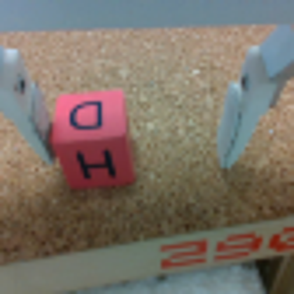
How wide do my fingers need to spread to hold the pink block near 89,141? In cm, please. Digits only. 3.3
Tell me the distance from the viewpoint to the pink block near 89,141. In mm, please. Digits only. 169
